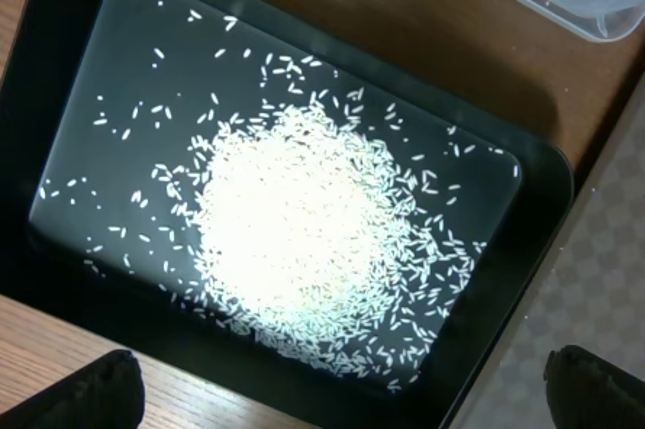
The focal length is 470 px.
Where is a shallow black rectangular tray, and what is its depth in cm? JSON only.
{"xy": [390, 422], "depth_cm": 27.8}
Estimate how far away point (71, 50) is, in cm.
24.2
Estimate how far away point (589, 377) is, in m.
0.08
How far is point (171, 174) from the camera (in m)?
0.26
